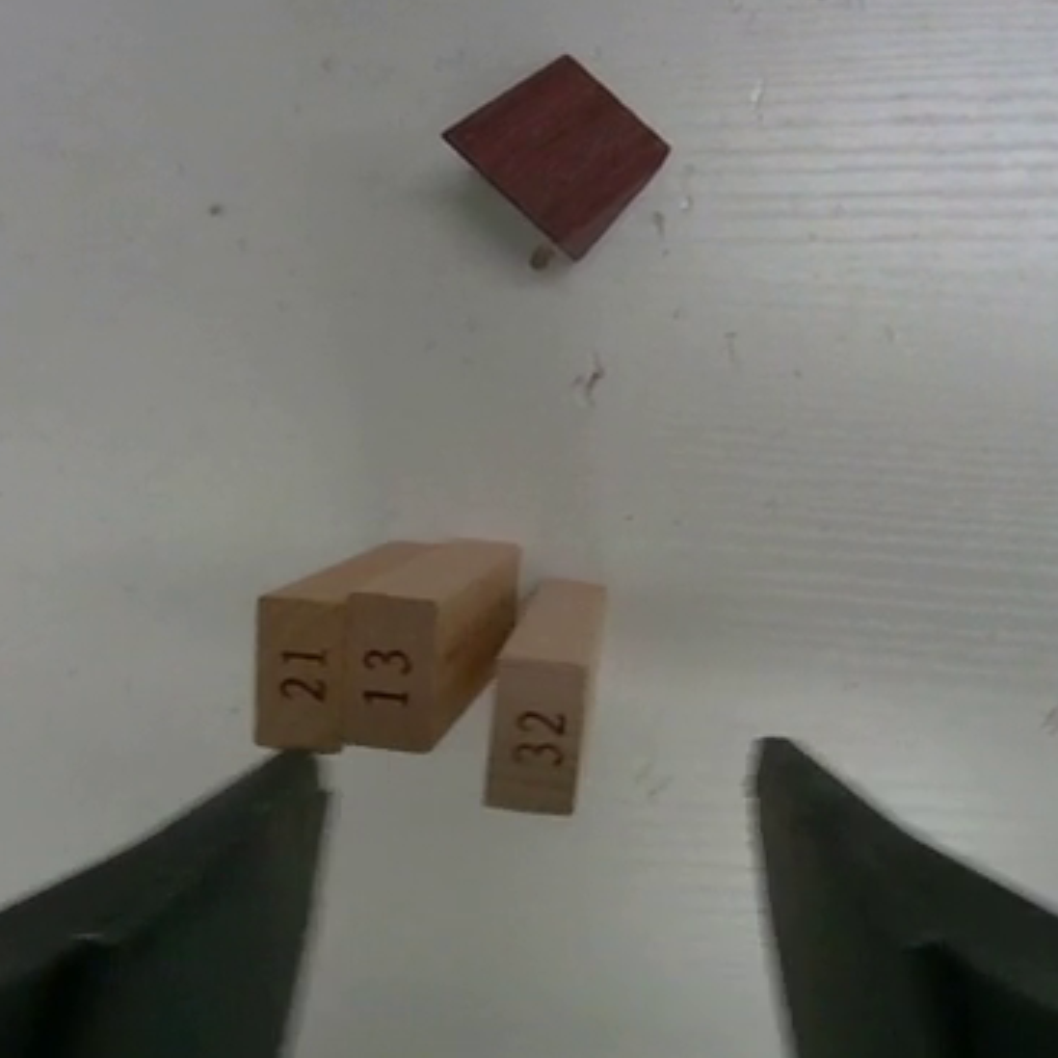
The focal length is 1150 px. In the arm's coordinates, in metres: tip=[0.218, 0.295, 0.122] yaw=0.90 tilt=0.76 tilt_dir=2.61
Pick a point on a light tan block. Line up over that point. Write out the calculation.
Light tan block: at (550, 657)
Spot straight below the gripper: (570, 721)
Offset right in the image ≈ -0.003 m
Offset up in the image ≈ 0.010 m
Image right, in the arm's axes = (cos(yaw), sin(yaw)) = (cos(0.90), sin(0.90)) = (0.622, 0.783)
Image up, in the arm's axes = (-sin(yaw), cos(yaw)) = (-0.783, 0.622)
Move = offset right * image right + offset up * image up = -0.003 * (0.622, 0.783) + 0.010 * (-0.783, 0.622) = (-0.010, 0.004) m
Target = tip + move = (0.218, 0.295) + (-0.010, 0.004) = (0.208, 0.299) m
Length of the move = sqrt((-0.010)^2 + 0.004^2) = 0.011 m
Lined up before moving (within 0.02 m)? 0.011 < 0.02, so yes
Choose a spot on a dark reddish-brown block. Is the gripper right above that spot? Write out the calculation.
Dark reddish-brown block: at (556, 143)
Spot straight below the gripper: (570, 721)
Offset right in the image ≈ -0.008 m
Offset up in the image ≈ 0.100 m
Image right, in the arm's axes = (cos(yaw), sin(yaw)) = (cos(0.90), sin(0.90)) = (0.622, 0.783)
Image up, in the arm's axes = (-sin(yaw), cos(yaw)) = (-0.783, 0.622)
Move = offset right * image right + offset up * image up = -0.008 * (0.622, 0.783) + 0.100 * (-0.783, 0.622) = (-0.083, 0.056) m
Target = tip + move = (0.218, 0.295) + (-0.083, 0.056) = (0.135, 0.351) m
Length of the move = sqrt((-0.083)^2 + 0.056^2) = 0.100 m
Lined up (within 0.02 m)? 0.100 >= 0.02, so no
